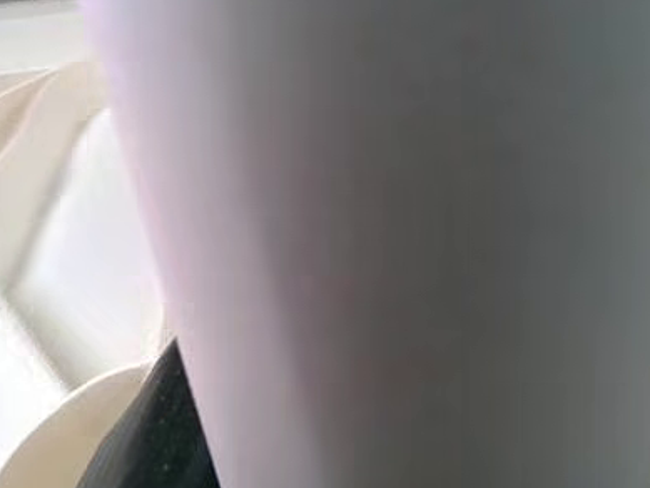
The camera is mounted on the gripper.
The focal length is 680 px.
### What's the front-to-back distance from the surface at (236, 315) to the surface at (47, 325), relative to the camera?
The surface at (47, 325) is farther by 16.9 cm.

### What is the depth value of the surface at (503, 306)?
It's about 5.0 cm away.

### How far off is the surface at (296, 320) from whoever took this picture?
Maybe 5.3 cm.

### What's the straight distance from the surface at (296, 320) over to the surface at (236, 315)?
Straight line: 0.5 cm.

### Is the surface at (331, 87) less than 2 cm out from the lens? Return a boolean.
False

